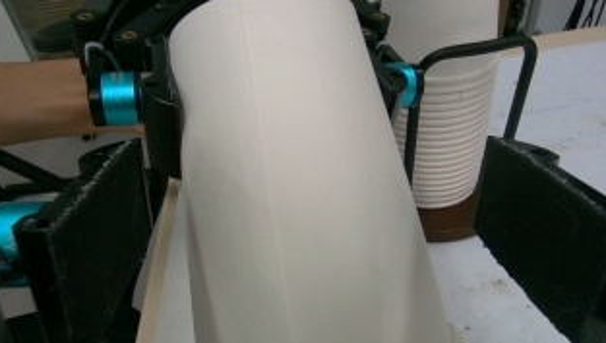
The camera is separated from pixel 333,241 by 82mm.
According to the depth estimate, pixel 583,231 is 83mm from the camera.
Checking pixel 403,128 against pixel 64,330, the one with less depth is pixel 64,330.
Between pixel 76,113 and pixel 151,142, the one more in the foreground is pixel 151,142.
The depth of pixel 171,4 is 153mm.
